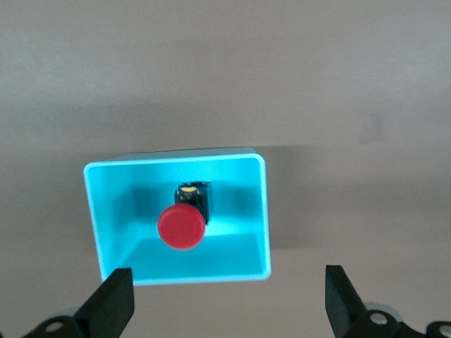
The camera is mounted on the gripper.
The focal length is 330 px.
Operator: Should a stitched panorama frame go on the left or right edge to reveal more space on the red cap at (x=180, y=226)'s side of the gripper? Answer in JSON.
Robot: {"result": "left"}
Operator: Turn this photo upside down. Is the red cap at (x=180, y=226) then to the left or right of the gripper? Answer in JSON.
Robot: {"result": "right"}
